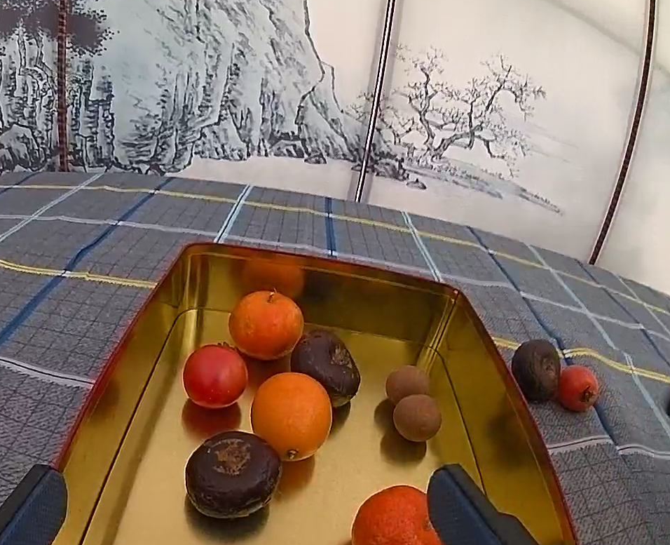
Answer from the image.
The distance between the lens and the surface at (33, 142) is 566 mm.
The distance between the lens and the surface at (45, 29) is 485 mm.
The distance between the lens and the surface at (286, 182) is 685 mm.
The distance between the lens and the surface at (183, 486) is 153 mm.
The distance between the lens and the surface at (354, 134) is 667 mm.
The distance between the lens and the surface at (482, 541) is 74 mm.
